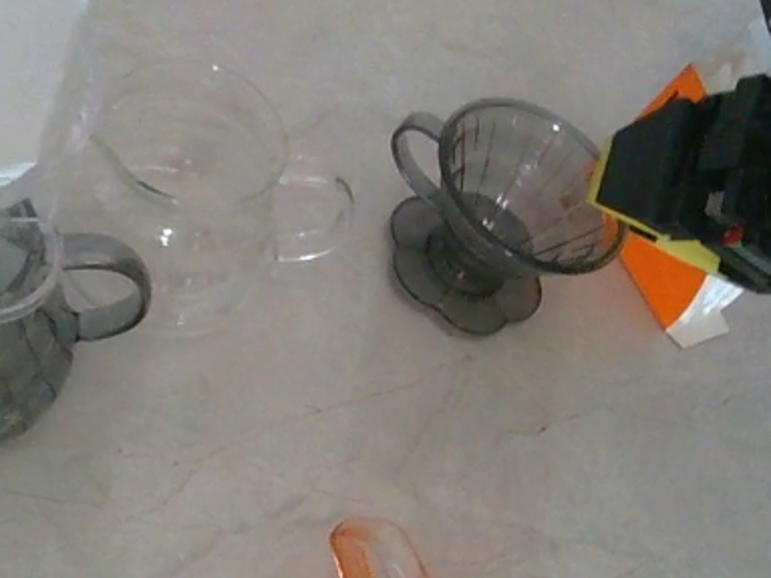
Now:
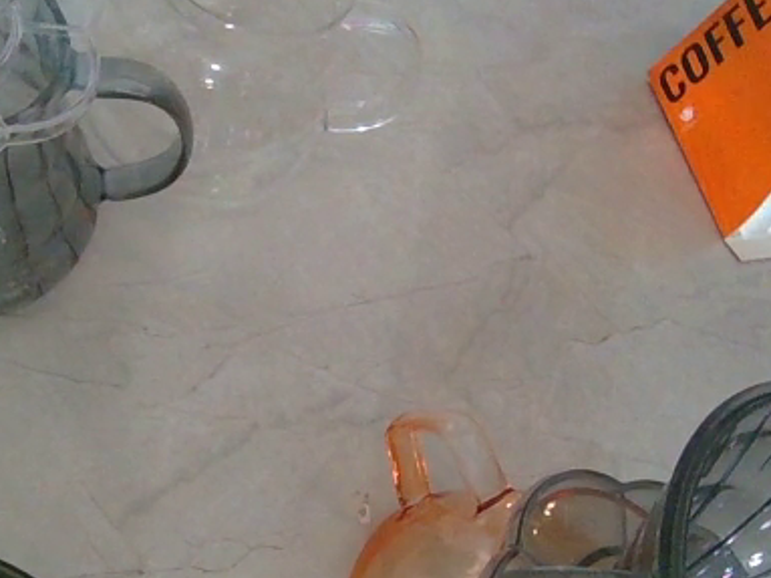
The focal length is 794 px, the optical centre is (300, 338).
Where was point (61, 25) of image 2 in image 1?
[32, 217]
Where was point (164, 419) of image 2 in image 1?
[137, 532]
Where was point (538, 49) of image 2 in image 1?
hidden
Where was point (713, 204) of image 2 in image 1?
[647, 294]
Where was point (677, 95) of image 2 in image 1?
hidden
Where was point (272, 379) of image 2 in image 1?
[234, 489]
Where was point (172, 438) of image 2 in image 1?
[144, 548]
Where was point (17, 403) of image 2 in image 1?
[6, 526]
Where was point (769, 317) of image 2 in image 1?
[701, 397]
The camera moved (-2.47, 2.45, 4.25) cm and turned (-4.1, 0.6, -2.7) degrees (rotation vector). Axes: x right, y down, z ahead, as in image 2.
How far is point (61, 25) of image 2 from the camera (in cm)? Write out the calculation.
Same point in image 1: (32, 217)
Lens distortion: small
With the camera's turn undone = (32, 217) rotated by (4.1, -0.6, 2.7) degrees = (26, 145)
Parallax in y = 145 − 25 = 120 px
Pixels from centre = 145 − 338 = -193 px
Depth = (focal length × move down − pixels from centre × move ahead) / parallax = (794 × 2.45 − (-193) × 4.25) / 120 = (1945.3 − (-820.25)) / 120 = 2765.55 / 120 = 23.0 cm
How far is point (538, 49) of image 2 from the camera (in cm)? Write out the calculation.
Same point in image 1: hidden, so can't triangulate
Depth ≈ 45.4 cm
